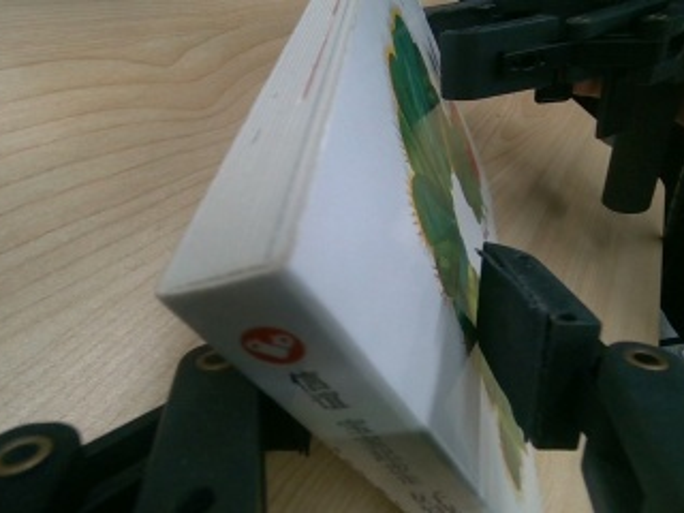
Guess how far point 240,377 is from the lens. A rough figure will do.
68mm

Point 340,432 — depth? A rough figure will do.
70mm

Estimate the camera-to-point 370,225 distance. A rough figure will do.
67mm

